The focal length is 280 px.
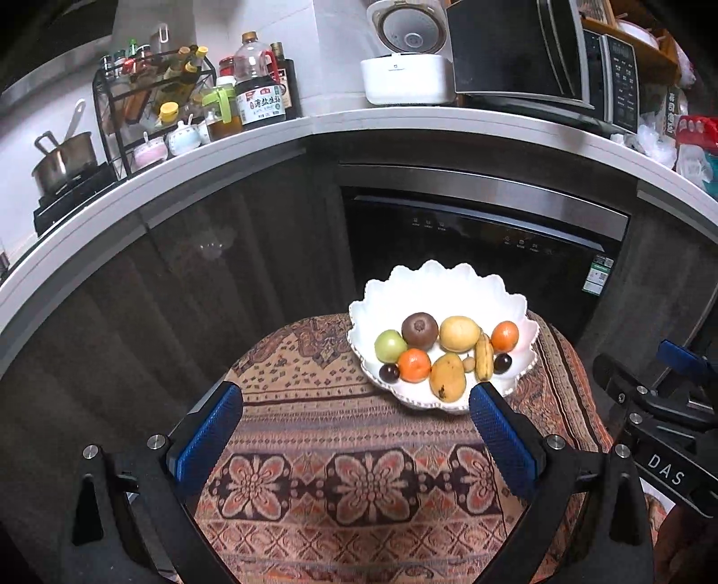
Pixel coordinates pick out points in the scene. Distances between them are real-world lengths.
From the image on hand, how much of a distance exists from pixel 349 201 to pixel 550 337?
49.8 cm

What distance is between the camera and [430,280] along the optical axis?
478 mm

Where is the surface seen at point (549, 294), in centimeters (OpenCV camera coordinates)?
(39.6, -2.2, 46.4)

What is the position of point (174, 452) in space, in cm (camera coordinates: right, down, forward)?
(-5.4, 4.4, 6.1)

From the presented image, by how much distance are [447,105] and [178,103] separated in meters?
0.732

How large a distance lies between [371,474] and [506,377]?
0.722 ft

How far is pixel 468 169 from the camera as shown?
0.411m

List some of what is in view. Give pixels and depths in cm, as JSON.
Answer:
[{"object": "lemon", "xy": [459, 334], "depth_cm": 37.6}, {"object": "kiwi", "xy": [419, 330], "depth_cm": 37.7}, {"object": "green apple", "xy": [390, 346], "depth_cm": 38.4}, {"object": "banana", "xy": [484, 359], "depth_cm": 35.4}, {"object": "patterned cloth", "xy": [323, 431], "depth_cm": 34.3}, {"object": "mango", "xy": [448, 377], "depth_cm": 33.7}]

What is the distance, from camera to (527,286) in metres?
0.484

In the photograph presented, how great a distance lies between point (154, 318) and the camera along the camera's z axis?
336 millimetres

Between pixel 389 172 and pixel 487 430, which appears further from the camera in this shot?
pixel 389 172

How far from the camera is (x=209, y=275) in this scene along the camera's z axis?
0.411 metres

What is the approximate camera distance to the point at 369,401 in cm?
37.2

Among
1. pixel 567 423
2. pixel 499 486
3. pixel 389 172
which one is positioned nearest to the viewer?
pixel 499 486

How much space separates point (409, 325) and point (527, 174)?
1.060ft

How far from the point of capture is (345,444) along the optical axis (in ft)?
1.069

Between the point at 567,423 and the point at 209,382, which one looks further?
the point at 209,382

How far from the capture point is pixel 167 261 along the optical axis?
33.6 cm
